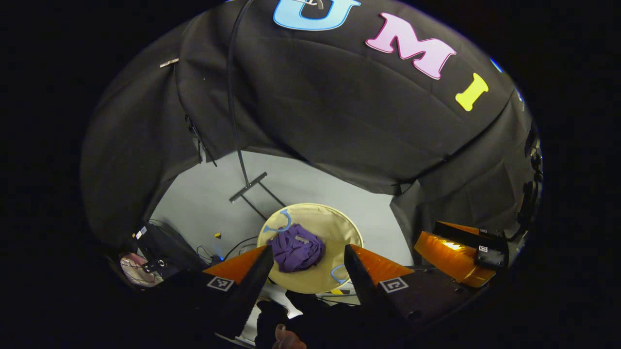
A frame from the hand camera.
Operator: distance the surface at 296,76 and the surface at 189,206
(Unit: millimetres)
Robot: Roughly 1081 millimetres.
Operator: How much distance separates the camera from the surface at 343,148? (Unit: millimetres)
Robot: It's about 869 millimetres away.
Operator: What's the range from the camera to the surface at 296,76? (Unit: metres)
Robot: That's 0.540 metres.
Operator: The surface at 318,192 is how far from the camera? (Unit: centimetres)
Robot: I'd say 105.8 centimetres.
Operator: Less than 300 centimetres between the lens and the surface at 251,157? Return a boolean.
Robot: true
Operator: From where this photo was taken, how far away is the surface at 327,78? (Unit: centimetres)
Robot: Close to 52.5 centimetres.
